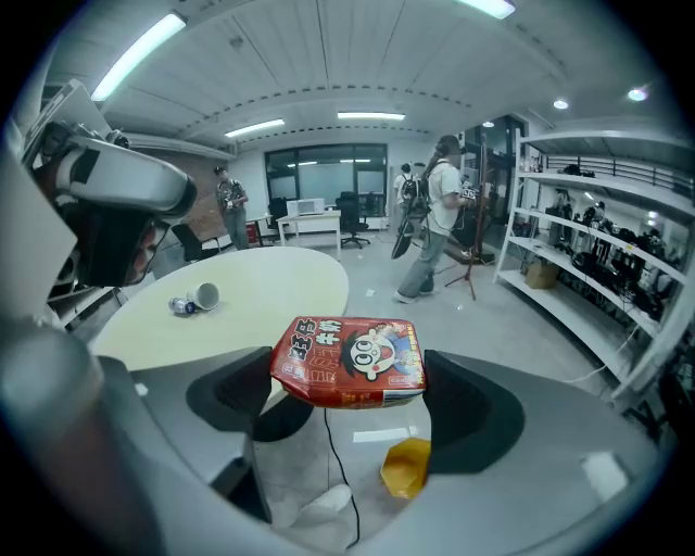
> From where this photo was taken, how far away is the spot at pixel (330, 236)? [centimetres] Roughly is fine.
435cm
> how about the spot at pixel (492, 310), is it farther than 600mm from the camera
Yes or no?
yes
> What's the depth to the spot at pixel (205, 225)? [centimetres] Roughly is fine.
317cm
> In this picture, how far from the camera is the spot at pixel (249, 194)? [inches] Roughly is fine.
167in
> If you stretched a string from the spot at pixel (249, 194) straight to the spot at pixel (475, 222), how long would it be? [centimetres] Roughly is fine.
544cm
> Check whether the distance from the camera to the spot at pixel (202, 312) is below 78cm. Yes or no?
yes
